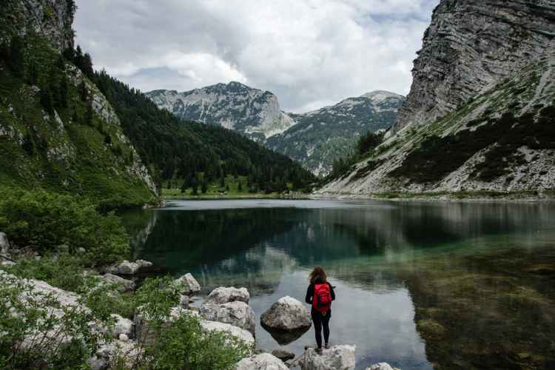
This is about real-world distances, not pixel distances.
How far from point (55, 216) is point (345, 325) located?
25097 millimetres

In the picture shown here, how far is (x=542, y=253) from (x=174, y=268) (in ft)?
123

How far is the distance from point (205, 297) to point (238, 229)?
1559 inches

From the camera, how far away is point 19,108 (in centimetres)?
7850

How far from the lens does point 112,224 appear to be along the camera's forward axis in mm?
35312

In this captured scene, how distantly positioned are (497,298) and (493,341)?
7.27 meters

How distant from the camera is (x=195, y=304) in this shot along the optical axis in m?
23.9

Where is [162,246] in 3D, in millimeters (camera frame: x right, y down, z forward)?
(-15636, 8296, 47375)

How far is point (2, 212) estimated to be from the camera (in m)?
27.2

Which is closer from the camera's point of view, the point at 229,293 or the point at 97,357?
the point at 97,357

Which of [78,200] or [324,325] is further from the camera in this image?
[78,200]

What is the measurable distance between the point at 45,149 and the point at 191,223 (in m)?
37.2

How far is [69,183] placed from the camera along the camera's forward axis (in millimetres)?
77250

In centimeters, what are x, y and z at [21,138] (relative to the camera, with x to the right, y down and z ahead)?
(-5226, -943, 7106)

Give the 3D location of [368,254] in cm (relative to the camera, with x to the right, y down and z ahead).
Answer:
(1052, 803, 4047)

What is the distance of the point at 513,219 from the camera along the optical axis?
215ft

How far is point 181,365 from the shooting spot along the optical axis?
9.56 meters

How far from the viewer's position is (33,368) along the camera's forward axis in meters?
8.90

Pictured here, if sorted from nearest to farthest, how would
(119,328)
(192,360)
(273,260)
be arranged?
1. (192,360)
2. (119,328)
3. (273,260)

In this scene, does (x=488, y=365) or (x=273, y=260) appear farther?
(x=273, y=260)

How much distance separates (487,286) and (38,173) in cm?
7920

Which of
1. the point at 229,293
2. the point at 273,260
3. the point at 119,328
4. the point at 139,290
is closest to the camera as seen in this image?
the point at 139,290

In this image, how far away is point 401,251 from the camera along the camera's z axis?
135 feet
